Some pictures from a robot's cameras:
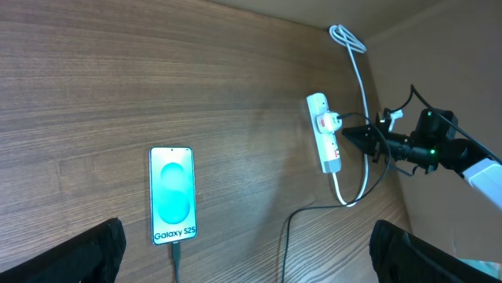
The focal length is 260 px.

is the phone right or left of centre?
left
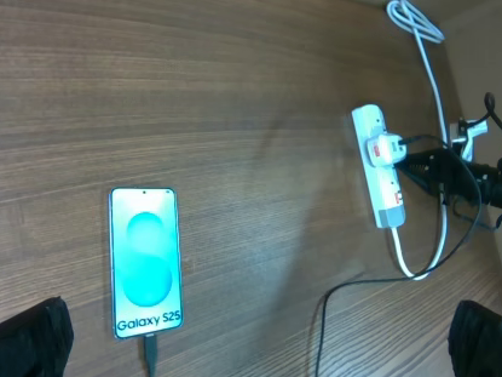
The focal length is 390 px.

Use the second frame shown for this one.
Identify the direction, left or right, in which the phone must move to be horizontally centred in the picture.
right
